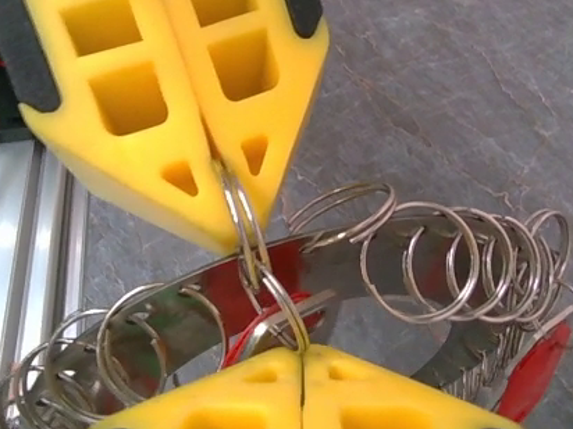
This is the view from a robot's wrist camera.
depth of the point at (408, 131)
A rough figure will do.
=> Looks like 35 cm.
I'd like the distance from the camera to the point at (60, 14). A rough figure will do.
=> Roughly 8 cm from the viewpoint.
From the camera's point of view, is the point at (175, 145) or the point at (495, 59) farther away?
=> I think the point at (495, 59).
